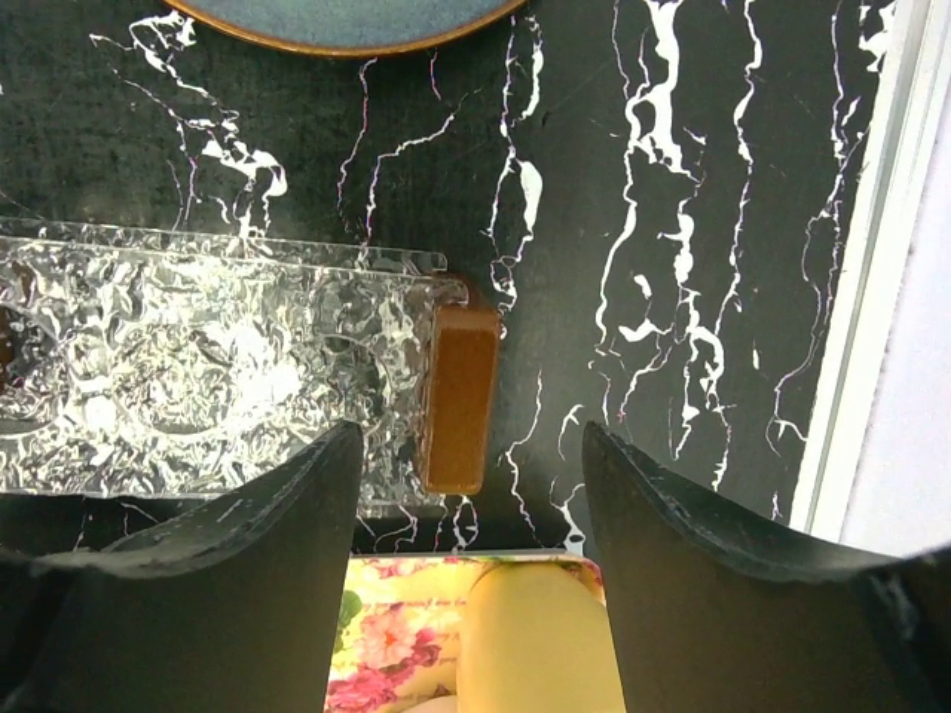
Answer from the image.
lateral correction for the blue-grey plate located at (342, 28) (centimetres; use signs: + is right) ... -4.2
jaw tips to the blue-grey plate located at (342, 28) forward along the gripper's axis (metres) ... 0.120
